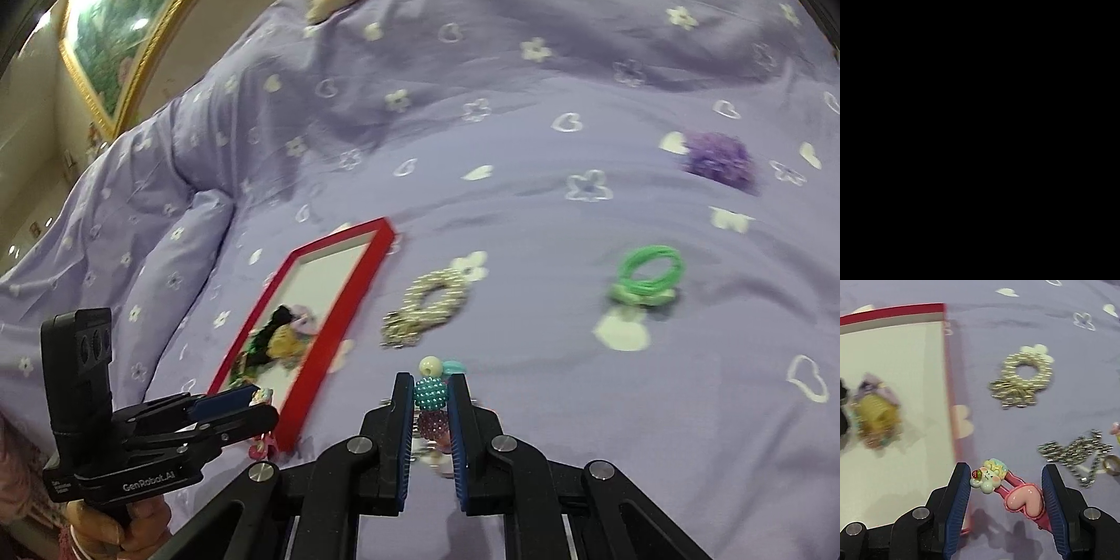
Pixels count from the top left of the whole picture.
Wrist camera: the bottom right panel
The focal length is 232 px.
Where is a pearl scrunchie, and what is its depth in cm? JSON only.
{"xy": [1022, 378], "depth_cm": 25.5}
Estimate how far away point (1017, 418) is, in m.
0.23
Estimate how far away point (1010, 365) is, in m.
0.27
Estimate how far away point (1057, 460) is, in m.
0.21
